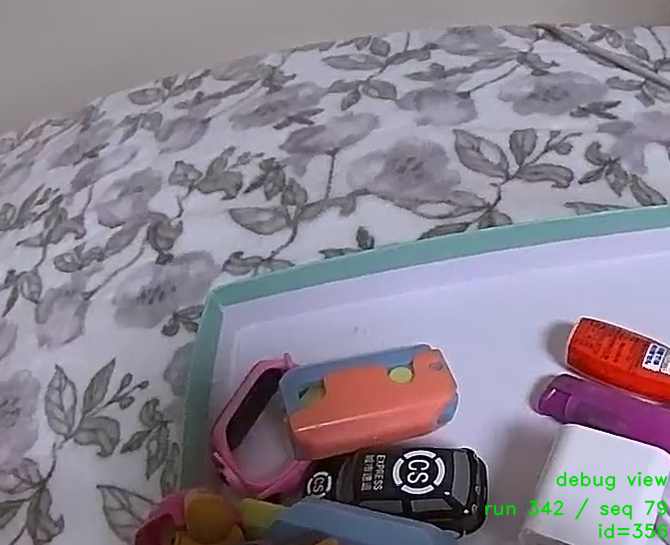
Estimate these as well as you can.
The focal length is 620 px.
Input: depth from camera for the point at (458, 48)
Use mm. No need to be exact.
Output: 486 millimeters.
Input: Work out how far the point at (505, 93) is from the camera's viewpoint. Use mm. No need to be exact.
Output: 421 millimeters.
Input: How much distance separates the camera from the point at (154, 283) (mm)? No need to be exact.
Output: 379 millimeters.
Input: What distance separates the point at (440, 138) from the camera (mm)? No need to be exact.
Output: 400 millimeters.
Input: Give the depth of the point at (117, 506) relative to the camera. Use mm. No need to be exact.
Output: 278 millimeters.
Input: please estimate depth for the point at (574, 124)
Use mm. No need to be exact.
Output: 379 millimeters.
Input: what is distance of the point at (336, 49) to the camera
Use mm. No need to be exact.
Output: 536 millimeters.
